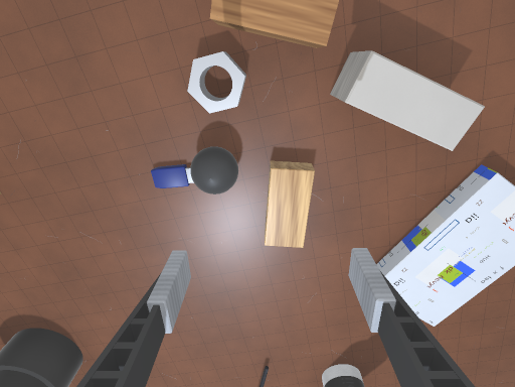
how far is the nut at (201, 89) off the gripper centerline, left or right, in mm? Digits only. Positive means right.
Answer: -50
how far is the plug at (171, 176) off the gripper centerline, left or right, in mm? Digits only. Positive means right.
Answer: -85
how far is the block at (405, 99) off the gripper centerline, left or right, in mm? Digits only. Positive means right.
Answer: 89
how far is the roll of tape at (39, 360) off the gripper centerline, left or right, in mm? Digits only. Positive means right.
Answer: -256
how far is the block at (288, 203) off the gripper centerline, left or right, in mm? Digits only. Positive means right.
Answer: 19
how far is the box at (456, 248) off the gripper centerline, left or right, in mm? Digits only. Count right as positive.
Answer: 178
